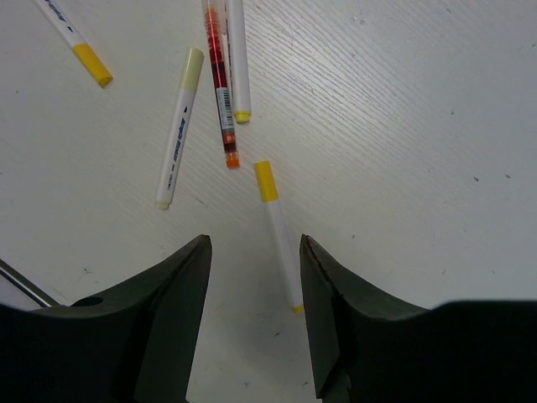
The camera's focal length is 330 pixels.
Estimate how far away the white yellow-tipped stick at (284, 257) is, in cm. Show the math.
Real size ≈ 12.4 cm
Edges: (261, 162), (299, 313)
Apparent size = √((299 − 261)² + (313 − 162)²) = 156 px
Depth = focal length × real size ÷ apparent size = 330 × 12.4 ÷ 156 = 26.2 cm
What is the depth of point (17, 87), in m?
0.26
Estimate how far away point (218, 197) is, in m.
0.26
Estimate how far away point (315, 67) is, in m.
0.24
